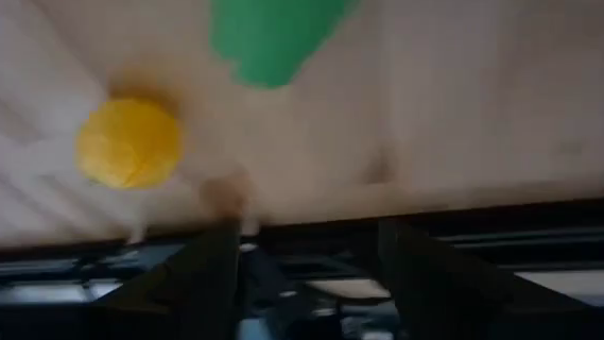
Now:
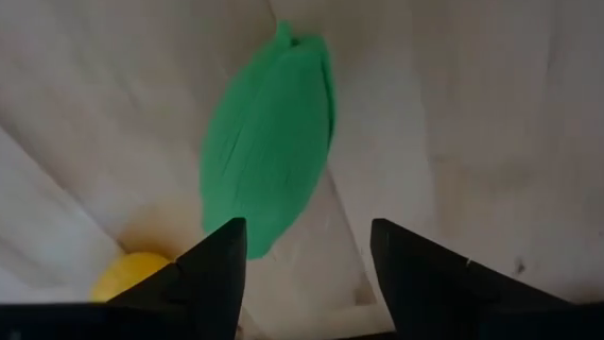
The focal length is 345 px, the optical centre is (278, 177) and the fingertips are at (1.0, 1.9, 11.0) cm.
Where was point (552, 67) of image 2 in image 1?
out of view
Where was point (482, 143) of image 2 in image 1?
out of view
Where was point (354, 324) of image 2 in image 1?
[363, 204]
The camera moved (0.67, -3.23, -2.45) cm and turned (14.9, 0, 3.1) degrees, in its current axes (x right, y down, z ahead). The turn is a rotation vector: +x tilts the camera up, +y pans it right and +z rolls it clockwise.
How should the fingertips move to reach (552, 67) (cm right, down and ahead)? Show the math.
Match in image 1: out of view, so can't triangulate
Depth by eye ~ 13.4 cm
Right of the camera ~ 10.8 cm
Down from the camera ~ -4.3 cm
From the fingertips = (right, down, depth) - fingertips = (10.8, -4.3, 13.4) - (1.0, 1.9, 11.0) = (9.8, -6.2, 2.4) cm
Is that point where the fingertips would close? no
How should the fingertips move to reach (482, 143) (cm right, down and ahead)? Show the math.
Match in image 1: out of view, so can't triangulate
Depth by eye ~ 15.8 cm
Right of the camera = (x - centre x) * depth / focal length = (482 - 278) * 15.8 / 345 = 9.3 cm
Down from the camera = (y - centre y) * depth / focal length = (143 - 177) * 15.8 / 345 = -1.6 cm
From the fingertips = (right, down, depth) - fingertips = (9.3, -1.6, 15.8) - (1.0, 1.9, 11.0) = (8.3, -3.5, 4.8) cm
Is that point where the fingertips would close? no
